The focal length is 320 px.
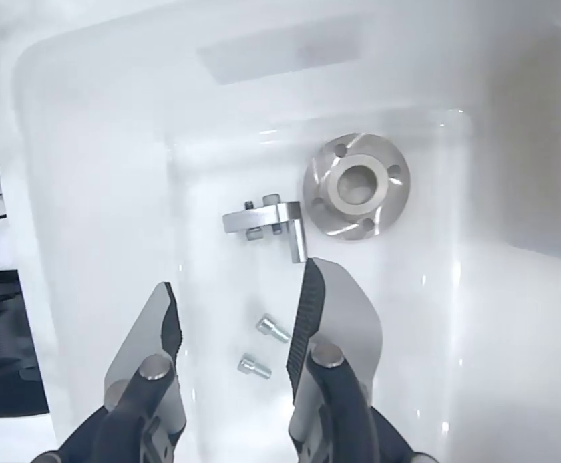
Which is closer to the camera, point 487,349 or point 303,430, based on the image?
point 303,430

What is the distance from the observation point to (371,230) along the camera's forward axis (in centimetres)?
18.9

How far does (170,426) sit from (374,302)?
14.5 centimetres

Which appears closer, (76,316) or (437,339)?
(437,339)

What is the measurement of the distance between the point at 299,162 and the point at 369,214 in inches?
2.00

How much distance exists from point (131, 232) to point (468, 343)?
22.5 cm

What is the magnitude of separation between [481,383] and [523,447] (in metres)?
0.05

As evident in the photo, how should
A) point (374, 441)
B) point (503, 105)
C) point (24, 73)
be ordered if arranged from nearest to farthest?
1. point (374, 441)
2. point (503, 105)
3. point (24, 73)

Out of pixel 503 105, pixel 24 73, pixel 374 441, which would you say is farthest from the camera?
pixel 24 73

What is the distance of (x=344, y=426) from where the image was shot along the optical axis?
0.221 ft

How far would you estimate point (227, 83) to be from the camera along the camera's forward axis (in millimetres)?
194

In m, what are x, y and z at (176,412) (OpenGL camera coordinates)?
(-0.028, -0.050, -0.080)

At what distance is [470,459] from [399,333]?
0.10m

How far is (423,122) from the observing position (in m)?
0.18

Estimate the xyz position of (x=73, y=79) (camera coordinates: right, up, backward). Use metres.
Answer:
(-0.140, 0.102, -0.208)

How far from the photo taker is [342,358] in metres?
0.09

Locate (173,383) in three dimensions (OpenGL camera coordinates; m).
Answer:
(-0.028, -0.041, -0.079)

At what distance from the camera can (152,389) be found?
7.6 cm

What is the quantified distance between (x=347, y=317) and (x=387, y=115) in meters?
0.13

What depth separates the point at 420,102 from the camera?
0.18m

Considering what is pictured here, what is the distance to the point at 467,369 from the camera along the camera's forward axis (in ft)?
0.62

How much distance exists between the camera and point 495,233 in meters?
0.18

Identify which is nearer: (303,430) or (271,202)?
(303,430)
